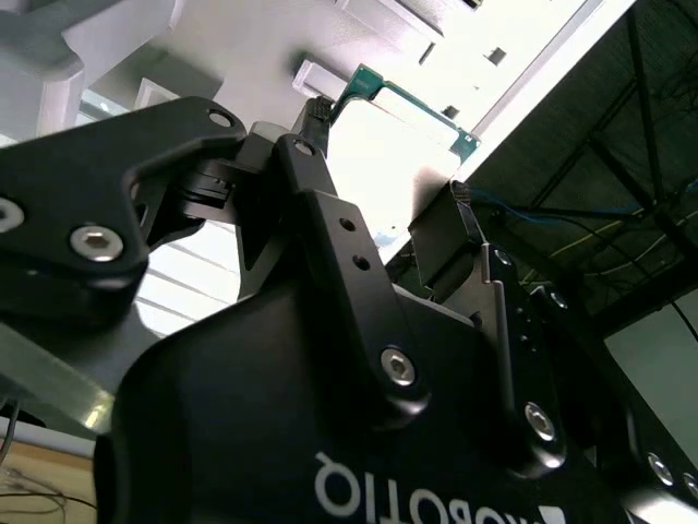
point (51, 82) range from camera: 113 mm
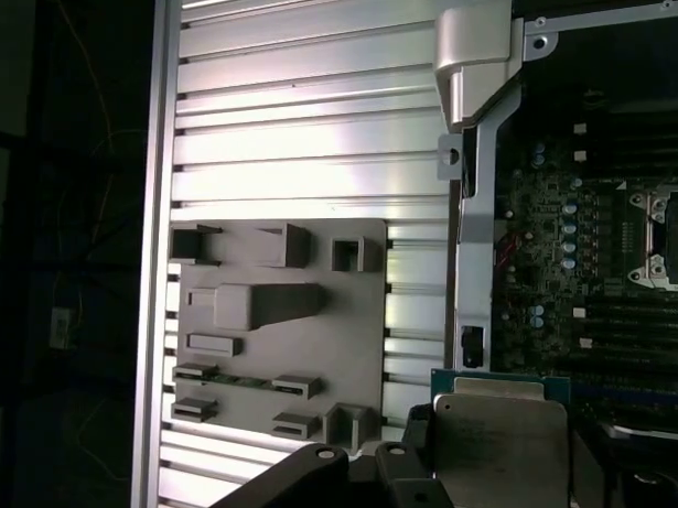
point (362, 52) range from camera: 378 mm
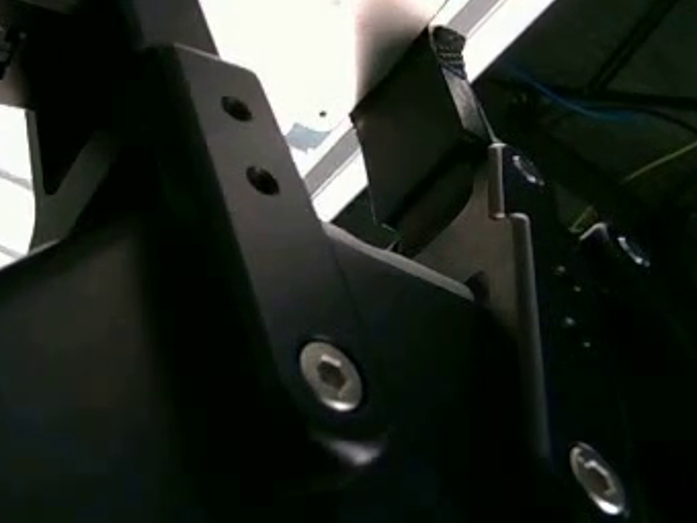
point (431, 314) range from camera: 97 mm
